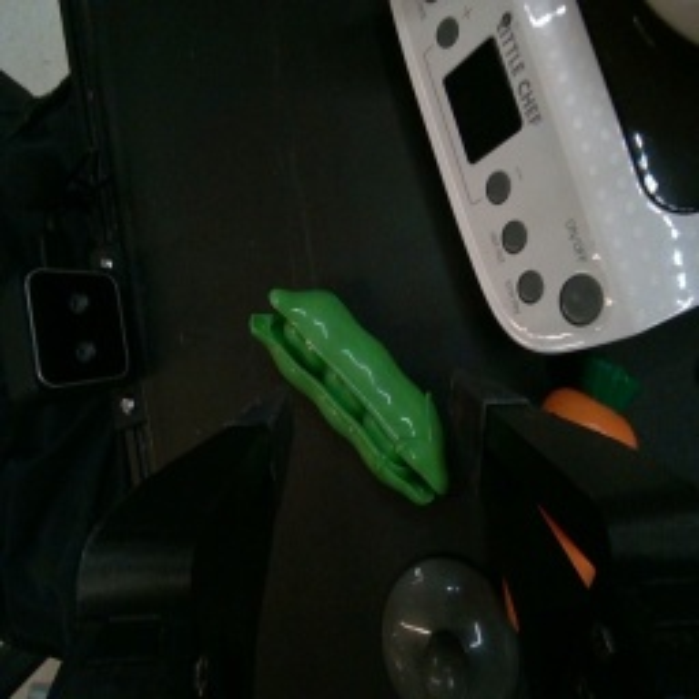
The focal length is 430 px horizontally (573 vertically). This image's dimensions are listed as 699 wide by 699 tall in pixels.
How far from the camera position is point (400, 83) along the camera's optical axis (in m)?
0.19

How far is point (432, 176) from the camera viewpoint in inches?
7.16

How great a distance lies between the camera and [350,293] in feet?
0.63

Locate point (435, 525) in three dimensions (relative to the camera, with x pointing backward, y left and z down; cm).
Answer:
(-17.9, -3.5, 5.6)

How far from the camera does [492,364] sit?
0.567ft

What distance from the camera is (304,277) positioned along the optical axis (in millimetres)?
199

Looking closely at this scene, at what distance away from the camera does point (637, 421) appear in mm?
156

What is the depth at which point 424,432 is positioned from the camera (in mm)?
156

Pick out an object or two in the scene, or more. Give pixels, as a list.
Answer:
- pea [356, 397]
- white scale [561, 165]
- orange carrot [588, 416]

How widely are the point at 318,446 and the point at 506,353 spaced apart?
0.286 ft

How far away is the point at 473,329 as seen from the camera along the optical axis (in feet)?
0.58

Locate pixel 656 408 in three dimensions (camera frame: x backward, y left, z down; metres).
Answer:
(-0.155, -0.111, 0.017)
